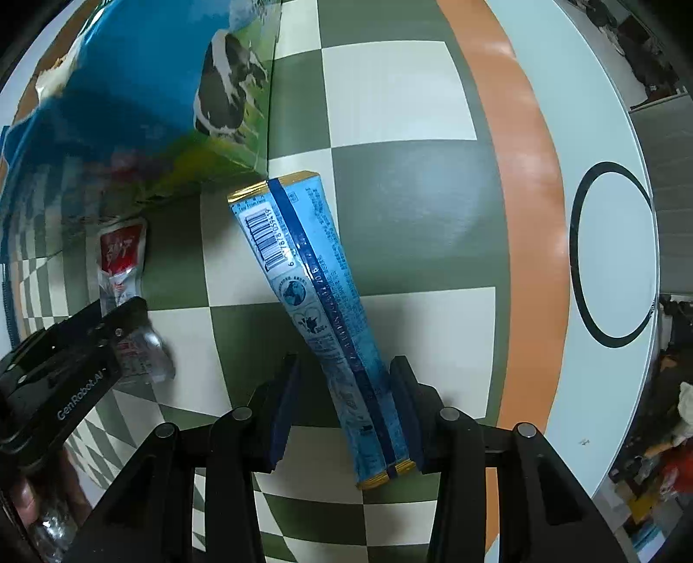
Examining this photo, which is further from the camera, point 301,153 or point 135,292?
point 135,292

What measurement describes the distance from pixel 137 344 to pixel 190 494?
0.398 ft

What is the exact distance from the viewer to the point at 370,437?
120 mm

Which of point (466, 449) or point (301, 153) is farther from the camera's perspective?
point (301, 153)

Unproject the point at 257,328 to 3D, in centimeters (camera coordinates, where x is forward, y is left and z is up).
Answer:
(13.0, 4.4, -1.7)

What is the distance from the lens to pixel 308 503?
0.483 ft

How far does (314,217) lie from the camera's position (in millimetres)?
104

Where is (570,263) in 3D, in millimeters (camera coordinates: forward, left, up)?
(102, -119, 16)

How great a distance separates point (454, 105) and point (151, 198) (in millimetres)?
164

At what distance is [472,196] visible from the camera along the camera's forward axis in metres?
0.11

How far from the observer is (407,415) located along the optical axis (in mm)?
83

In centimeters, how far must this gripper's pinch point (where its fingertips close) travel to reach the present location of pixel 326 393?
1.8

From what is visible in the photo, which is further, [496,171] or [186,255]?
[186,255]

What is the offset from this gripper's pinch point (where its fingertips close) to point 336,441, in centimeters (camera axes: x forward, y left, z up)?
(0.5, 0.5, -4.6)

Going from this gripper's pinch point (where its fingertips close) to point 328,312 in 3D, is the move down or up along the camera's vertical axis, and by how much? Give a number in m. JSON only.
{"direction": "up", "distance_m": 0.029}

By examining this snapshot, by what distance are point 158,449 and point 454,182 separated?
0.490 feet

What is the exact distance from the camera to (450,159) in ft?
0.34

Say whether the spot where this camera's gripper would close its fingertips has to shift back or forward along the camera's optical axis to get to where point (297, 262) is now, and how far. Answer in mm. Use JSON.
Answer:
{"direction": "back", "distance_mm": 27}

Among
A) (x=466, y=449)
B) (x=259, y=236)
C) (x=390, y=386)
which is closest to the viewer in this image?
(x=466, y=449)

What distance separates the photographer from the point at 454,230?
0.11 meters

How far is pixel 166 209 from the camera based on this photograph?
0.424ft

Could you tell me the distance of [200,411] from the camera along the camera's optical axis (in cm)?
14.7

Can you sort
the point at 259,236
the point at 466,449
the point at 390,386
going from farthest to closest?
the point at 390,386 → the point at 259,236 → the point at 466,449

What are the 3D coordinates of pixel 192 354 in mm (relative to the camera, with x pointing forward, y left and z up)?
(140, 92, -36)

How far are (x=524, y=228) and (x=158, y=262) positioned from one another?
0.667 feet

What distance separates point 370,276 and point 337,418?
0.08 metres

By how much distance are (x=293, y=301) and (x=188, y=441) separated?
0.07 m
